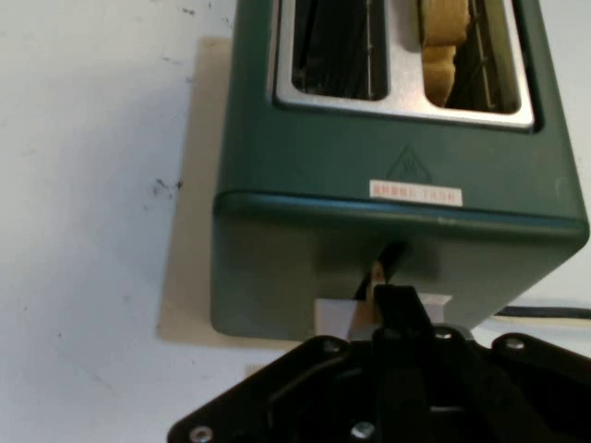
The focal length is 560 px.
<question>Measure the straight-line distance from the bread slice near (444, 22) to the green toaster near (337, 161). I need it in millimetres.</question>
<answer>63 millimeters</answer>
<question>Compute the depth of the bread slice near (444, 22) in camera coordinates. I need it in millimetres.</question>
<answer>194 millimeters</answer>
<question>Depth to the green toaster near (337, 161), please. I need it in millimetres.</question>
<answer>181 millimeters</answer>
